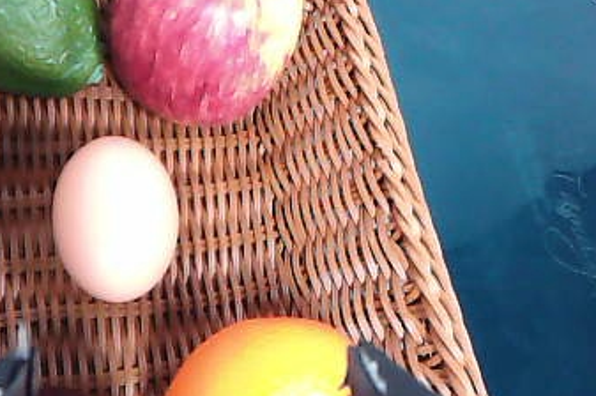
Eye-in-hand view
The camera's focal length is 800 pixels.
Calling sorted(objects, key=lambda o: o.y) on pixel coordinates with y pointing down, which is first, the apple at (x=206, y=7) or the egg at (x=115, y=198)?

The apple.

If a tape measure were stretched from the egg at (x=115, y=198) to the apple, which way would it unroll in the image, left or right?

Right.

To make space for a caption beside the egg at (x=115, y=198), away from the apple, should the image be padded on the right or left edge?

Left.

